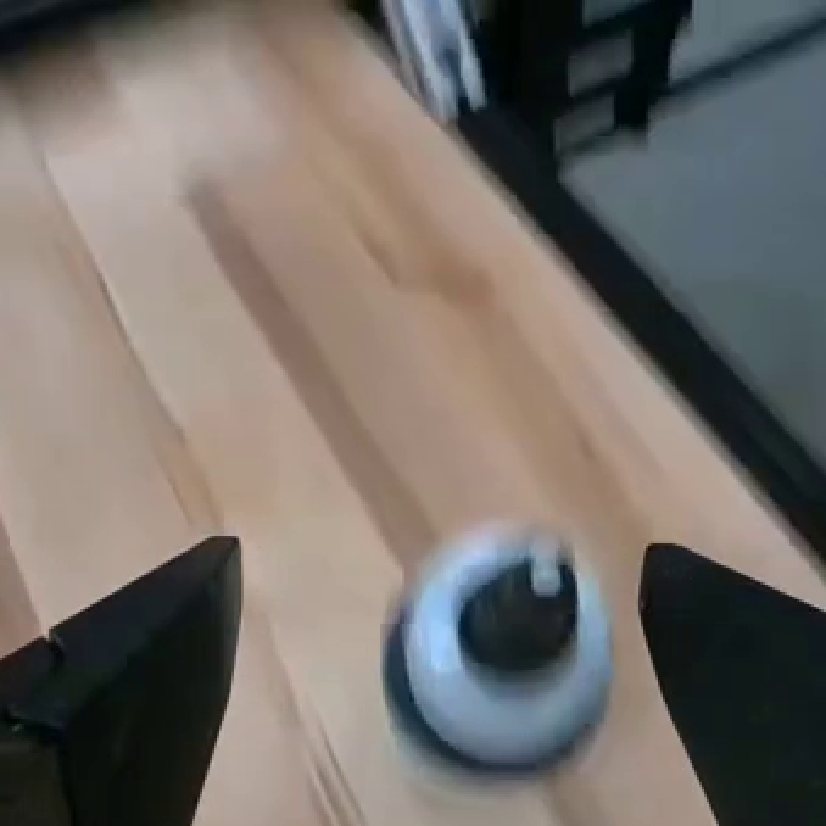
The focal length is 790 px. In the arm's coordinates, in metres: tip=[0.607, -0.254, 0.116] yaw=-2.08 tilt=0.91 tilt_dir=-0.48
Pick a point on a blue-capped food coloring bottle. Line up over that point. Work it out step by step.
Blue-capped food coloring bottle: pixel (500, 646)
Where the gripper would land: (459, 583)
Error right in the picture ~ 0.005 m
Error up in the picture ~ -0.012 m
Picture right, in the arm's axes = (cos(yaw), sin(yaw)) = (cos(-2.08), sin(-2.08)) = (-0.487, -0.873)
Picture up, in the arm's axes = (-sin(yaw), cos(yaw)) = (0.873, -0.487)
Move = error right * picture right + error up * picture up = 0.005 * (-0.487, -0.873) + (-0.012) * (0.873, -0.487) = (-0.013, 0.001) m
Goal = tip + move = (0.607, -0.254) + (-0.013, 0.001) = (0.594, -0.253) m
Length of the move = sqrt((-0.013)**2 + 0.001**2) = 0.013 m
Lined up already (within 0.02 m)? 0.013 < 0.02, so yes
